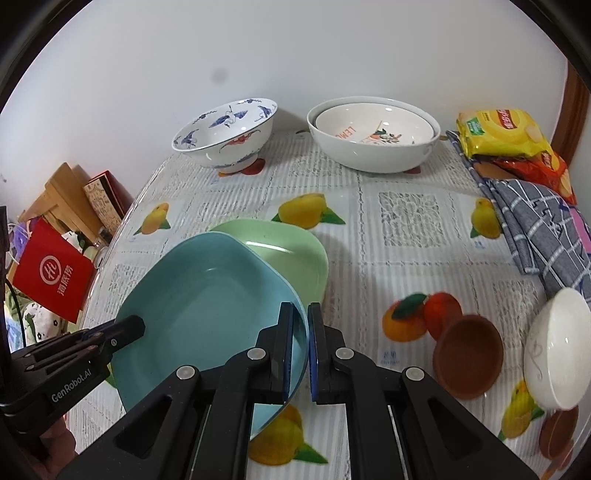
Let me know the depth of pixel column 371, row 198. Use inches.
10.2
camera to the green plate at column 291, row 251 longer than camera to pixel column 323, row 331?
yes
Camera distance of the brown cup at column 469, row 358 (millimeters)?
136
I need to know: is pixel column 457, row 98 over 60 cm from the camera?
no
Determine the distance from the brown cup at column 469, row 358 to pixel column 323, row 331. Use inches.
5.9
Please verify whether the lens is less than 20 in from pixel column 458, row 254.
yes
